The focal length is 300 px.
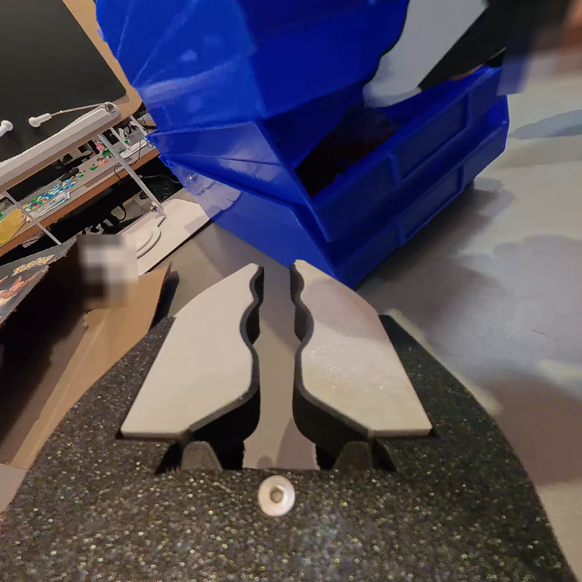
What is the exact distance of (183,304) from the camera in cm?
32.2

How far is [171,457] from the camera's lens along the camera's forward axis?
0.199 feet

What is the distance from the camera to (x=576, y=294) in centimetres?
19.5

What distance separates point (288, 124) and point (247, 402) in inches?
6.37

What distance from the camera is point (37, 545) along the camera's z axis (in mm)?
46

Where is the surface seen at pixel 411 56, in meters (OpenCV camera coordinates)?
(0.053, -0.104, 0.137)

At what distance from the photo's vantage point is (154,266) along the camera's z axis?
40.1cm

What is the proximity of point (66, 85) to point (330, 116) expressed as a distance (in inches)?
15.50

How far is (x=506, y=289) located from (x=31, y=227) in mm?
1666

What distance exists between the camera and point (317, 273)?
4.60 inches

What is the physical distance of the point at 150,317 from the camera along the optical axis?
0.303 m

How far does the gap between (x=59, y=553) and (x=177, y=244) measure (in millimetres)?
400

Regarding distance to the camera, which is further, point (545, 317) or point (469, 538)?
point (545, 317)

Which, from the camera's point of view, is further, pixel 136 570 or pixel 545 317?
pixel 545 317

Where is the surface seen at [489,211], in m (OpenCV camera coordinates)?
(0.167, -0.068, 0.265)

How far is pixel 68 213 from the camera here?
1.329 metres

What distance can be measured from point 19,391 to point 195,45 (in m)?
0.369

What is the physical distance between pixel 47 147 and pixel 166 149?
0.536 feet

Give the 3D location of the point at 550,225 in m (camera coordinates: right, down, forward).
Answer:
(0.193, -0.049, 0.236)

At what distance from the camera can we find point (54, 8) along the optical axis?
0.356 m
